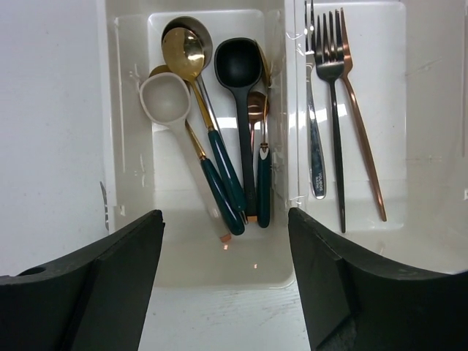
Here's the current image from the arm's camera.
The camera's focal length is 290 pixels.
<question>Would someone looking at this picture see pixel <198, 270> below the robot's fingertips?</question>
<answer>Yes.</answer>
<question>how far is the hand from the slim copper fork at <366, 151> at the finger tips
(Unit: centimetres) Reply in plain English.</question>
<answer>The fingertips are 21 centimetres from the slim copper fork at <366, 151>.</answer>
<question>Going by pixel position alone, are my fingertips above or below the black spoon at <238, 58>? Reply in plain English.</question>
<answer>The fingertips appear below the black spoon at <238, 58> in the photo.</answer>
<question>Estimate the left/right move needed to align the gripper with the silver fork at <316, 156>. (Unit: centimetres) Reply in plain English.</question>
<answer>Best guess: 9 centimetres right.</answer>
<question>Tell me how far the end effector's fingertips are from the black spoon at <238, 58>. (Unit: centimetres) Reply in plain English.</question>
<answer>Estimated at 17 centimetres.</answer>
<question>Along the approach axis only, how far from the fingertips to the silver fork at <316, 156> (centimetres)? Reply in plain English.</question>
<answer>Something like 12 centimetres.</answer>
